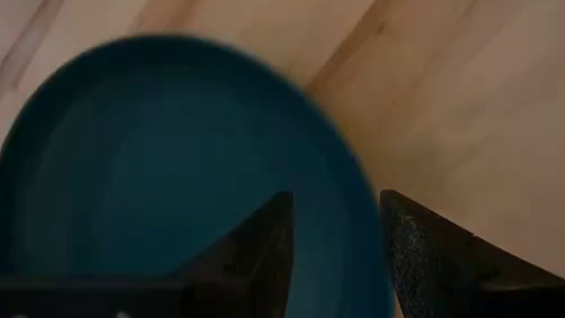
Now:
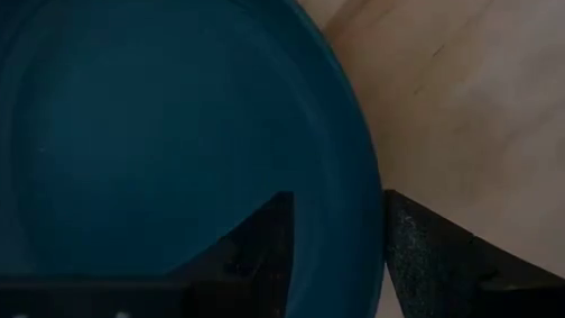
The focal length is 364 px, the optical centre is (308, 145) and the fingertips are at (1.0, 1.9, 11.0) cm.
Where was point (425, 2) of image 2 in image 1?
[381, 68]
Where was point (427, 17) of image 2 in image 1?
[383, 78]
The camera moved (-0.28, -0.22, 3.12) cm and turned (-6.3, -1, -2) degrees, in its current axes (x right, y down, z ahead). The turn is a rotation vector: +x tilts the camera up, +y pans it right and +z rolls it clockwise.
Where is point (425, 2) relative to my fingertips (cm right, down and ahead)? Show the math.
Same point in image 1: (381, 68)
Lens distortion: small
Corrected for the turn = (381, 68) rotated by (6.3, 1, 2) degrees = (393, 27)
Parallax in x = 393 - 425 = -32 px
Pixels from centre = 393 - 308 = 85 px
Depth = (focal length * move right - pixels from centre * move ahead) / parallax = (364 * (-0.28) - 85 * 3.12) / (-32) = (-101.92 - 265.2) / (-32) = -367.12 / (-32) = 11.5 cm
Right of the camera = (x - centre x) * depth / focal length = (425 - 308) * 11.5 / 364 = 3.7 cm
Down from the camera = (y - centre y) * depth / focal length = (2 - 145) * 11.5 / 364 = -4.5 cm
From the fingertips = (right, down, depth) - fingertips = (3.7, -4.5, 11.5) - (1.0, 1.9, 11.0) = (2.7, -6.4, 0.5) cm
Is that point where the fingertips would close? no
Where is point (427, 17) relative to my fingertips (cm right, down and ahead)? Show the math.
Same point in image 1: (383, 78)
Lens distortion: small
Corrected for the turn = (383, 78) rotated by (6.3, 1, 2) degrees = (395, 38)
Parallax in x = 395 - 427 = -32 px
Pixels from centre = 395 - 308 = 87 px
Depth = (focal length * move right - pixels from centre * move ahead) / parallax = (364 * (-0.28) - 87 * 3.12) / (-32) = (-101.92 - 271.44) / (-32) = -373.36 / (-32) = 11.7 cm
Right of the camera = (x - centre x) * depth / focal length = (427 - 308) * 11.7 / 364 = 3.8 cm
Down from the camera = (y - centre y) * depth / focal length = (17 - 145) * 11.7 / 364 = -4.1 cm
From the fingertips = (right, down, depth) - fingertips = (3.8, -4.1, 11.7) - (1.0, 1.9, 11.0) = (2.8, -6.0, 0.7) cm
Is that point where the fingertips would close? no
